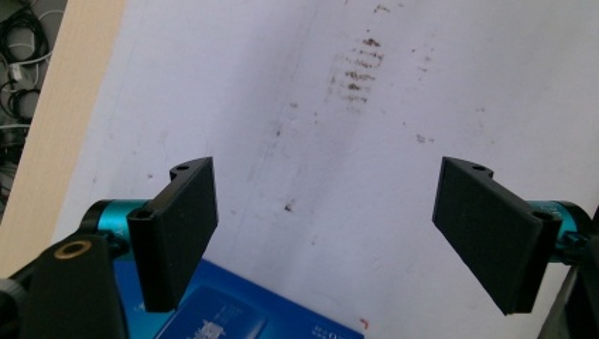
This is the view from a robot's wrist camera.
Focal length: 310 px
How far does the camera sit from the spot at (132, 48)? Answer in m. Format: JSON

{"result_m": 0.333}

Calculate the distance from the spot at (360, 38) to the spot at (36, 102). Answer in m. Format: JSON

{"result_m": 1.327}

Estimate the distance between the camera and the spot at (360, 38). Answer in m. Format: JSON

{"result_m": 0.296}

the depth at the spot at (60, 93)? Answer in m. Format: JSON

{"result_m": 0.368}

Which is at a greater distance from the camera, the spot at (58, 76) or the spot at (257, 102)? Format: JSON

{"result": "spot at (58, 76)"}

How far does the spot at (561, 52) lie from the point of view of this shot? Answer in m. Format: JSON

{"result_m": 0.271}

